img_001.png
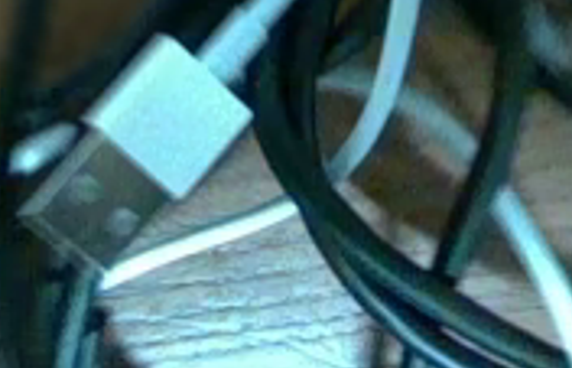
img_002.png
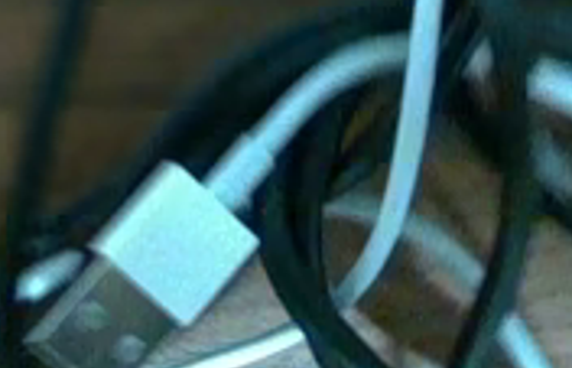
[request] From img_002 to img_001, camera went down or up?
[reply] Down
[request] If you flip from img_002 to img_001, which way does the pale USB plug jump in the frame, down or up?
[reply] Up
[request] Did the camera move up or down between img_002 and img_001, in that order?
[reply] Down
